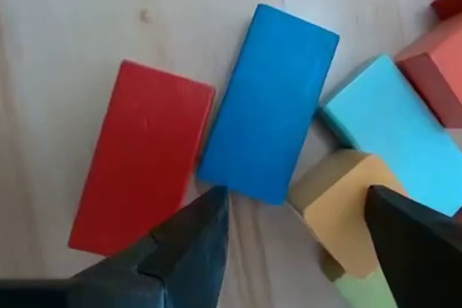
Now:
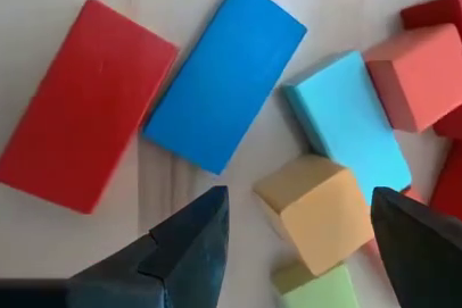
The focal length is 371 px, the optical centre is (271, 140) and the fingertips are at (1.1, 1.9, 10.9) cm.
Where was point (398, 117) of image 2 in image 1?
[450, 115]
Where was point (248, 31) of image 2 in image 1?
[279, 53]
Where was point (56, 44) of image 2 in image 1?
[103, 112]
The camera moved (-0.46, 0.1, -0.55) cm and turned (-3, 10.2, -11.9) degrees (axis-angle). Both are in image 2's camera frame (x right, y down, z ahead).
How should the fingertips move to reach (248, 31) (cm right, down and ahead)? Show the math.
In image 1: (279, 53)
Lens distortion: small
Corrected for the turn = (279, 53) rotated by (3, -10.2, 11.9) degrees = (233, 28)
Parallax in x = 233 - 248 = -15 px
Pixels from centre = 233 - 271 = -38 px
Depth = (focal length · move right - pixels from centre · move ahead) / parallax = (371 · (-0.46) - (-38) · (-0.55)) / (-15) = (-170.66 - 20.9) / (-15) = -191.56 / (-15) = 12.8 cm
Right of the camera = (x - centre x) · depth / focal length = (248 - 271) · 12.8 / 371 = -0.8 cm
Down from the camera = (y - centre y) · depth / focal length = (31 - 140) · 12.8 / 371 = -3.8 cm
Offset = (right, down, depth) - fingertips = (-0.8, -3.8, 12.8) - (1.1, 1.9, 10.9) = (-1.9, -5.7, 1.9) cm
Between the fingers? no
